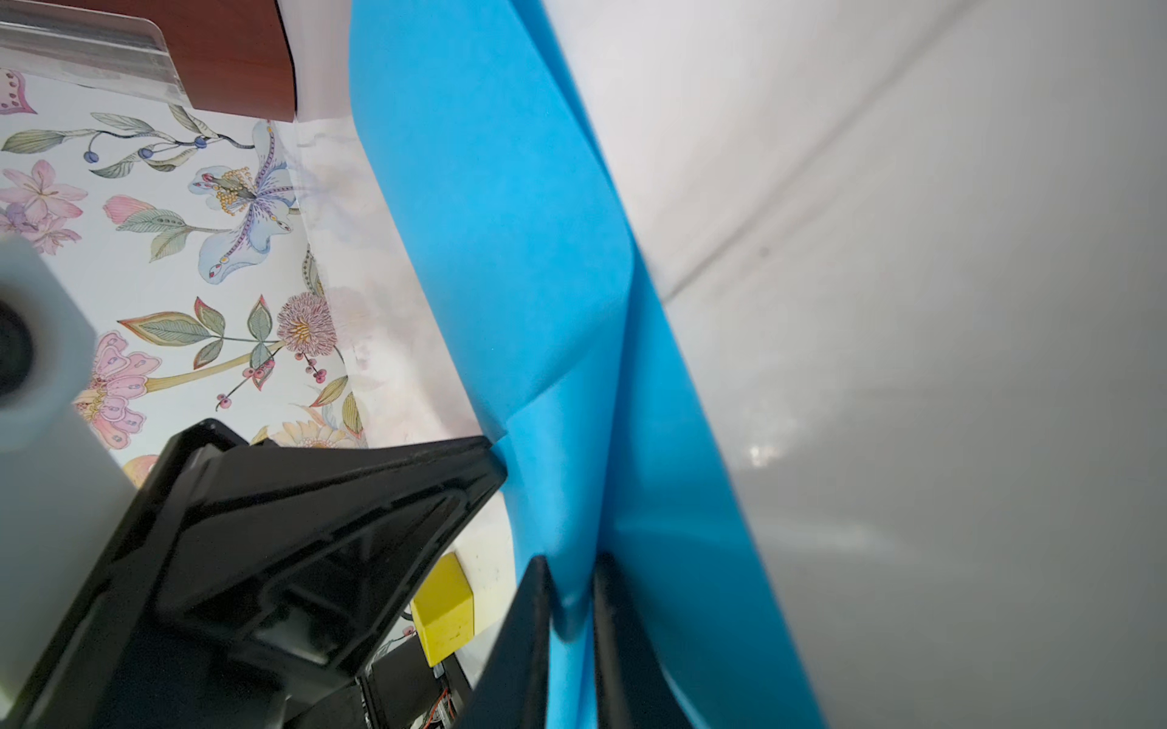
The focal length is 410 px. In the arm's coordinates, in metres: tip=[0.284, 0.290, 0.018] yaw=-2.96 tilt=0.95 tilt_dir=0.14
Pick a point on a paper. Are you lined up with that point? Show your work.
Paper: at (505, 220)
Where the gripper would land, going straight down: (590, 559)
Gap right in the picture ≈ -0.020 m
Gap up in the picture ≈ 0.073 m
Picture right, in the arm's axes = (cos(yaw), sin(yaw)) = (cos(-2.96), sin(-2.96)) = (-0.984, -0.181)
Picture up, in the arm's axes = (-sin(yaw), cos(yaw)) = (0.181, -0.984)
Move = gap right × picture right + gap up × picture up = -0.020 × (-0.984, -0.181) + 0.073 × (0.181, -0.984) = (0.033, -0.068) m
New position = tip + move = (0.284, 0.290) + (0.033, -0.068) = (0.317, 0.222) m
Length of the move = √(0.033² + (-0.068)²) = 0.076 m
Lined up (within 0.02 m)? 0.076 ≥ 0.02, so no
